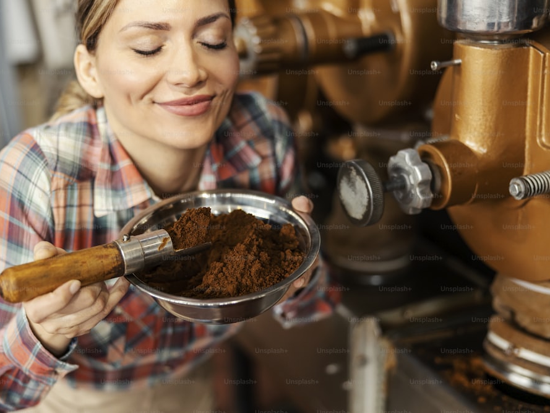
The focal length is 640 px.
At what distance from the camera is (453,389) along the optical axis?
1.03m

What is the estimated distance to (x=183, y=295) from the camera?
754 millimetres

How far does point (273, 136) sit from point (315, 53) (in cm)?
22

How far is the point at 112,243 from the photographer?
727mm

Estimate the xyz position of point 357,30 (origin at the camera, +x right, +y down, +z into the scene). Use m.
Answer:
(0.17, -0.36, 1.30)

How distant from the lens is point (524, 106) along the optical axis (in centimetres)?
86

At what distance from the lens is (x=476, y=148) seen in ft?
2.91

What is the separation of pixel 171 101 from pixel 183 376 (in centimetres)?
68

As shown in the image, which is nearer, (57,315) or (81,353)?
(57,315)

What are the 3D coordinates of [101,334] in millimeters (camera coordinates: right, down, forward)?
(-292, 214, 1076)

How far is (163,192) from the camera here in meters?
1.07

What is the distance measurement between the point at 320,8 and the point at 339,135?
0.38 meters

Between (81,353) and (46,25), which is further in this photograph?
(46,25)

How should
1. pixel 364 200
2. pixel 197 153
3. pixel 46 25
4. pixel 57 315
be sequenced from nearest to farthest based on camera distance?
pixel 57 315 → pixel 364 200 → pixel 197 153 → pixel 46 25

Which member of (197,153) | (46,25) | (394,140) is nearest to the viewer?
(197,153)

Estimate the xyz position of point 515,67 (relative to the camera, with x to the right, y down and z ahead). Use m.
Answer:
(0.32, -0.18, 0.84)

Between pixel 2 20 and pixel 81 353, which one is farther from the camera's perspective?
pixel 2 20

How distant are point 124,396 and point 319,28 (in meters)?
0.82

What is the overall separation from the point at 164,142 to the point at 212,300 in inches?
12.3

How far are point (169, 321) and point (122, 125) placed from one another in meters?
0.37

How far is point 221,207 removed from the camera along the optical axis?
3.03 feet

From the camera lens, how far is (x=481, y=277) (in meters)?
1.44

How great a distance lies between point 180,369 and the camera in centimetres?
126
